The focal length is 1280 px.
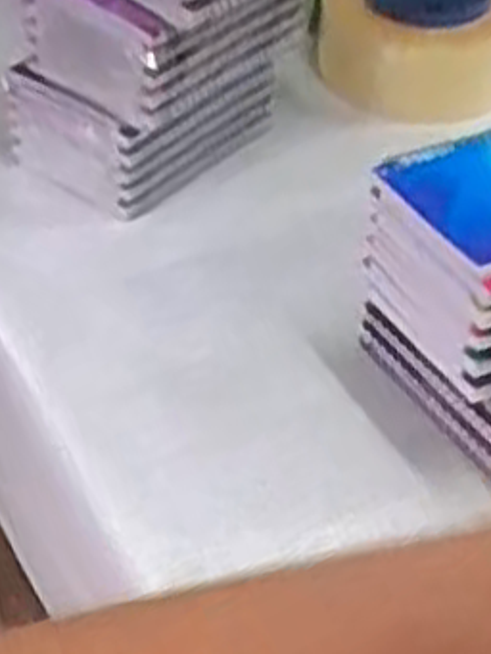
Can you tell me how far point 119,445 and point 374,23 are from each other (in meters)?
0.286

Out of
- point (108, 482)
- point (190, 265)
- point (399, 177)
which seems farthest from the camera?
point (190, 265)

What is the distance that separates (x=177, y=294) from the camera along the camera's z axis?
2.060ft

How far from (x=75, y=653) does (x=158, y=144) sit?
411 mm

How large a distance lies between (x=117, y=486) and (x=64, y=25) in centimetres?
22.5

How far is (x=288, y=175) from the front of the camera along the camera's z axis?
2.279 feet

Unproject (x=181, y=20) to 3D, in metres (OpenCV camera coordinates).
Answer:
(-0.030, -0.143, 0.601)

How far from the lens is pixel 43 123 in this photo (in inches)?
26.84

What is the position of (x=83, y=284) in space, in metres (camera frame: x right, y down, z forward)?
(-0.082, -0.021, 0.648)

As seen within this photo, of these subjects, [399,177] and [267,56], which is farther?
[267,56]

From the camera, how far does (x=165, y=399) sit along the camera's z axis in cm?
58.1

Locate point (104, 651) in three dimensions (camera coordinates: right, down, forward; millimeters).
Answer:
(-30, 70, 273)

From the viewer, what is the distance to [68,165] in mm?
691

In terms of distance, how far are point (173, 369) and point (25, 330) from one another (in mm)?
97

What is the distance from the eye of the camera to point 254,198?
0.685 metres

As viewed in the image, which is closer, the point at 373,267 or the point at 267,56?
the point at 373,267

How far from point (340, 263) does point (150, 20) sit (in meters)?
0.145

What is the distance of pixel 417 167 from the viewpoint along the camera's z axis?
20.91 inches

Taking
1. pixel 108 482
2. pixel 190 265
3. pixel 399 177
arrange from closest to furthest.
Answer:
pixel 399 177, pixel 108 482, pixel 190 265

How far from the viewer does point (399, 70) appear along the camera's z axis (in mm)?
728

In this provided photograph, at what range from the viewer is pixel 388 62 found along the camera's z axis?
2.369 ft

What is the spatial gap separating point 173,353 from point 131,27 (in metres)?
0.155

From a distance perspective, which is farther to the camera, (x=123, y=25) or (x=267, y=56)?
(x=267, y=56)
